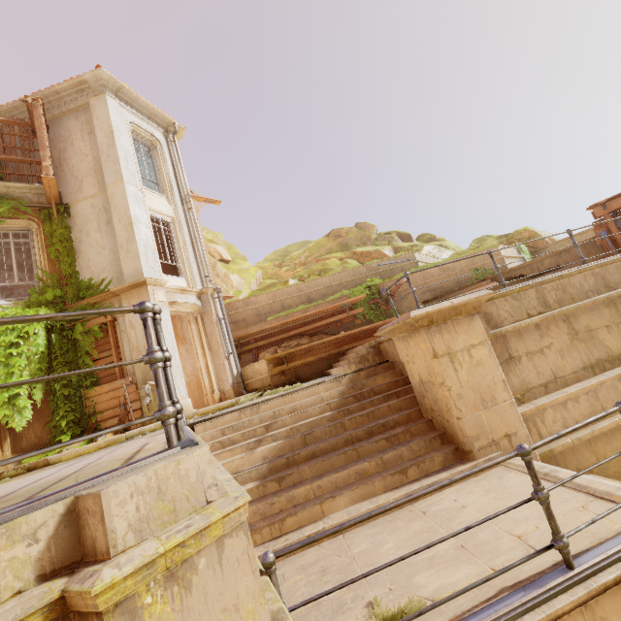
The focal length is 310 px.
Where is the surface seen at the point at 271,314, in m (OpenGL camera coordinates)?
(-1.94, -0.22, -15.34)

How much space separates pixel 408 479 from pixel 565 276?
5387 mm

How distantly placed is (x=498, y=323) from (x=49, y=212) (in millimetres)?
14381

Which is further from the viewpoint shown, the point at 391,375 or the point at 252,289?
the point at 252,289

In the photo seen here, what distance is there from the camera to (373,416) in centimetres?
600

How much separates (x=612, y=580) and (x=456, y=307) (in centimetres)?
345

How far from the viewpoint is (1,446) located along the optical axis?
347 inches

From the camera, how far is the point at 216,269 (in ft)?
60.8

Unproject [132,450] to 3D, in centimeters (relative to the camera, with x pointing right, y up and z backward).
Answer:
(-202, -159, -353)

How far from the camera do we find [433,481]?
4473 millimetres

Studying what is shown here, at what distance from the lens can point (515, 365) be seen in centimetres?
590

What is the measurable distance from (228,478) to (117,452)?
274cm

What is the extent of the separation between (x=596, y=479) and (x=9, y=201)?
16154mm

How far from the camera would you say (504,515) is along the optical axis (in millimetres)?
3484

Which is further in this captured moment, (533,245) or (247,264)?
(247,264)

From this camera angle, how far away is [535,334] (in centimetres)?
611

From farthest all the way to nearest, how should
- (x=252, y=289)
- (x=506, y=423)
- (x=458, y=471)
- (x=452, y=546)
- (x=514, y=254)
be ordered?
1. (x=252, y=289)
2. (x=514, y=254)
3. (x=506, y=423)
4. (x=458, y=471)
5. (x=452, y=546)

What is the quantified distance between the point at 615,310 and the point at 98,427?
1367 centimetres

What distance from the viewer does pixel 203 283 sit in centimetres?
1284

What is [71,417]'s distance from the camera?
30.4 feet

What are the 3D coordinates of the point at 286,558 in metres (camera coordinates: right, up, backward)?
(-0.31, -3.19, -3.99)

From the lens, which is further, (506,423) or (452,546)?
(506,423)

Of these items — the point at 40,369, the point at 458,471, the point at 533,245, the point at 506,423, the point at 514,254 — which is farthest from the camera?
the point at 533,245
